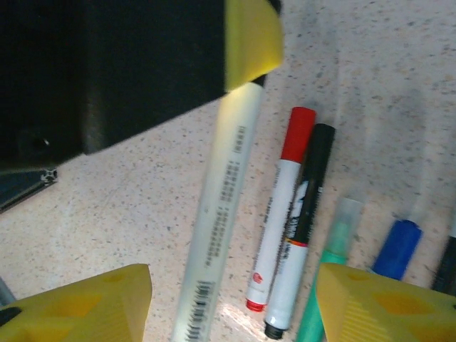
Q: The gripper is over the blue cap at (404,235) and must go to the red cap at (301,122). Which way across the image should it move, left or right?
A: left
Q: If this photo were rotated a quarter turn clockwise, would the red cap at (301,122) end up above or below the blue cap at (404,235)?
A: above
